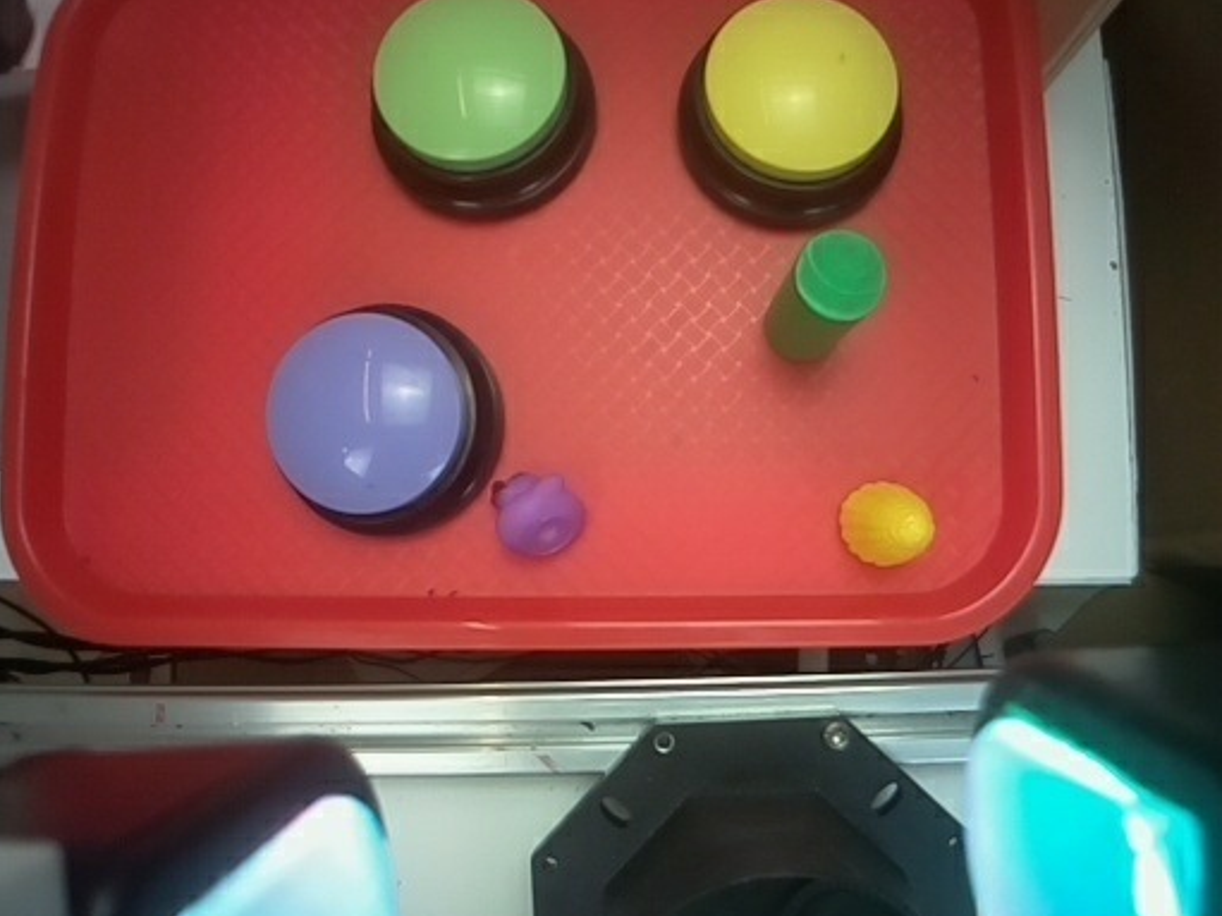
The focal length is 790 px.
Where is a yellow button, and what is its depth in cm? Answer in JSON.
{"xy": [802, 80], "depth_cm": 27.4}
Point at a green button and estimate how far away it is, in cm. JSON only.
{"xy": [472, 60], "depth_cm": 27.4}
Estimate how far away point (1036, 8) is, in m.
0.298
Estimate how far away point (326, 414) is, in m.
0.269
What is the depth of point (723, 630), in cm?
29.1
